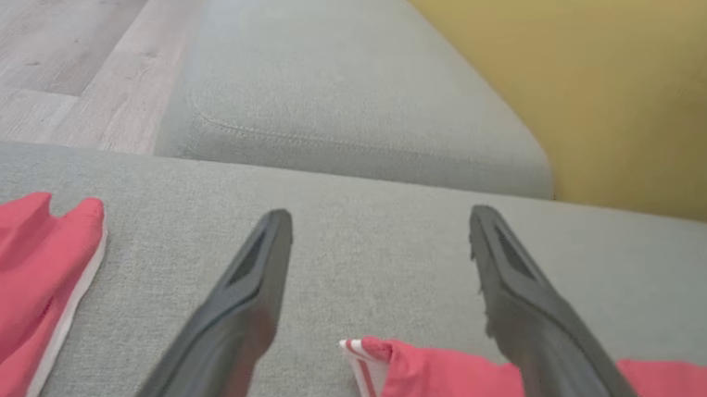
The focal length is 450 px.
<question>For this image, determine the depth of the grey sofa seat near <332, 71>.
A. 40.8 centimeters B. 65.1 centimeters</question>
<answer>B.</answer>
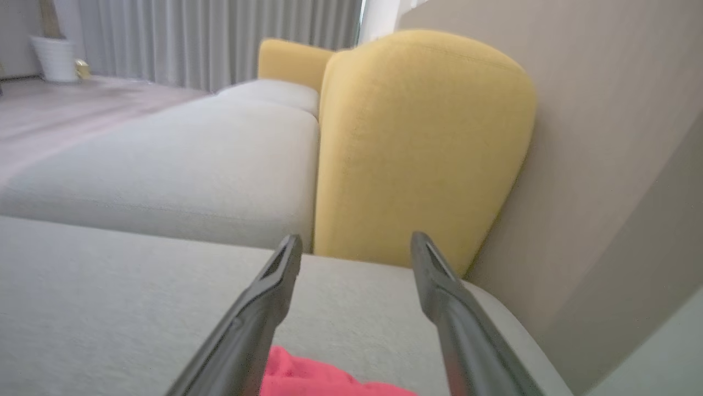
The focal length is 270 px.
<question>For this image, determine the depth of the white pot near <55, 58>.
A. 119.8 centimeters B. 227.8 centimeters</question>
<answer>B.</answer>
